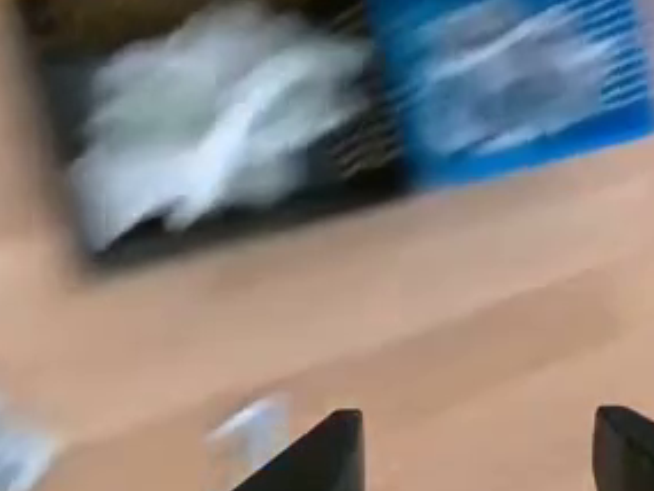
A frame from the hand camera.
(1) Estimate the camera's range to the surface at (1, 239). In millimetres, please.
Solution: 324 millimetres.
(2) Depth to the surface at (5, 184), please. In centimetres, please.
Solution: 32.6 centimetres.
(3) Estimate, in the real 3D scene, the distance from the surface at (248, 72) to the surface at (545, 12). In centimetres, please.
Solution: 15.8 centimetres.
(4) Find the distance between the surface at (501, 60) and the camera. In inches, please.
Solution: 14.9 inches.
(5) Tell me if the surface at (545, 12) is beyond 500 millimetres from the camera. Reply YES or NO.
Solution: NO.
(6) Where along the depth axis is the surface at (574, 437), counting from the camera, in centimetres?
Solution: 43.1 centimetres.
